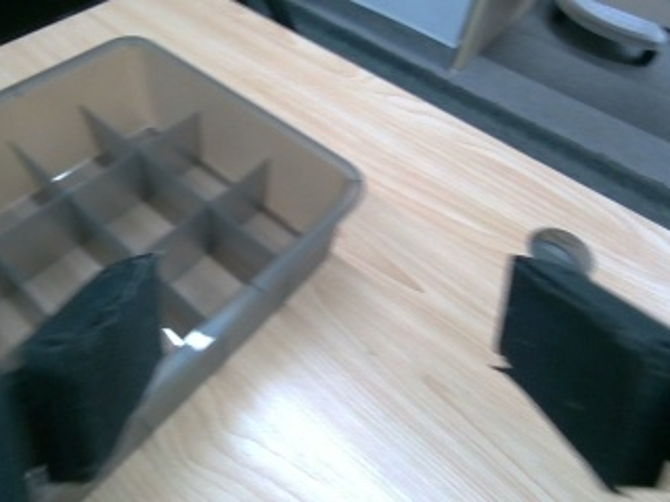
**Question:** Report the point-to-point distance between the small round silvery disc seen at x=564, y=249 and the surface at x=530, y=164. Use inches.
**Answer:** It's about 3.7 inches.

**Question:** Which is nearer in depth, the surface at x=313, y=201 or the small round silvery disc seen at x=564, y=249?
**Answer:** It's the surface at x=313, y=201.

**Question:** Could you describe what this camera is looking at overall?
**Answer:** The camera looks down at a light wood-grain tabletop with a greyish-brown translucent plastic tray divided into compartments on the left. Two dark gripper fingers reach in from the lower left and right, and a small round greyish object is on the table near the right one. Beyond the table's edge there is a grey area with part of a pale curved object at the top right.

**Question:** How much distance separates the camera from the surface at x=158, y=157 in inches?
**Answer:** The surface at x=158, y=157 sits about 13.1 inches away.

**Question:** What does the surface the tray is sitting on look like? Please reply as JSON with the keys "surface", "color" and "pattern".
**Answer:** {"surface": "tabletop", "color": "light tan", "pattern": "wood grain"}

**Question:** Where along the depth axis is the surface at x=518, y=411, counting from the camera in inches?
**Answer:** 11.4 inches or so.

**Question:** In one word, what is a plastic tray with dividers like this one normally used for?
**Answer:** Organizing

